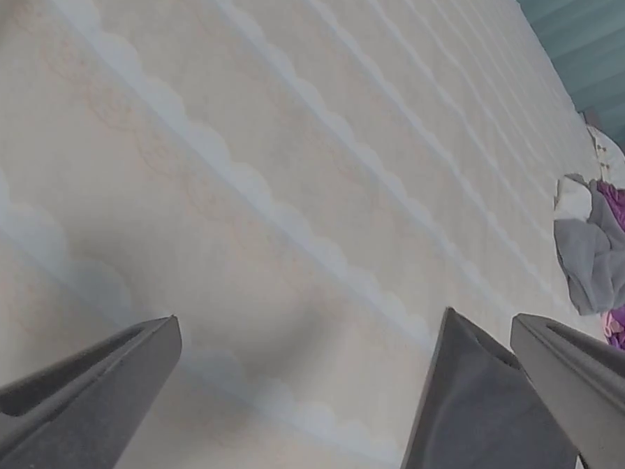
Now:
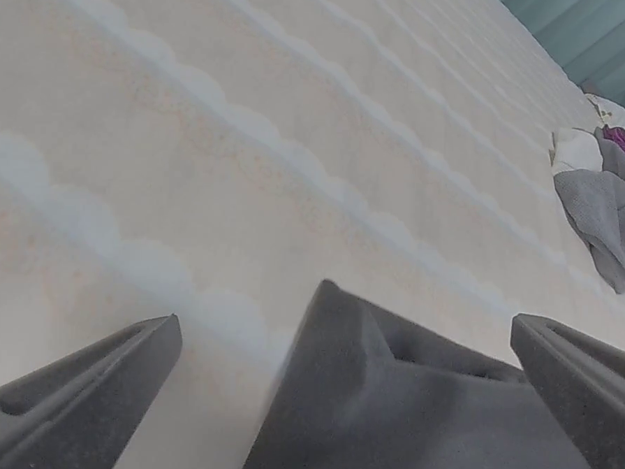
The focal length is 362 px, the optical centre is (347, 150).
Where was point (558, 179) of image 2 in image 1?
[556, 224]
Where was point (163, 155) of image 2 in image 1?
[388, 238]
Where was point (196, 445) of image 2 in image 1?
[408, 389]
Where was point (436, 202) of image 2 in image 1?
[491, 251]
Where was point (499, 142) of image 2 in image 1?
[525, 196]
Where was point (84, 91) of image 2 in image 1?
[350, 198]
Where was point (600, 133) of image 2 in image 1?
[594, 186]
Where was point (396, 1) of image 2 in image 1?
[473, 70]
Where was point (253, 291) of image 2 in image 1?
[425, 311]
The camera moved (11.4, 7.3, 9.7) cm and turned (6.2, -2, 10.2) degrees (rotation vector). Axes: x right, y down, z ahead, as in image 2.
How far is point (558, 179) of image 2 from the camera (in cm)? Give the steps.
In image 1: (556, 224)
Lens distortion: too large to triangulate
Estimated depth ≈ 38.6 cm
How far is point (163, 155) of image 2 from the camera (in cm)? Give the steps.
In image 1: (388, 238)
Lens distortion: too large to triangulate
Estimated depth ≈ 12.5 cm
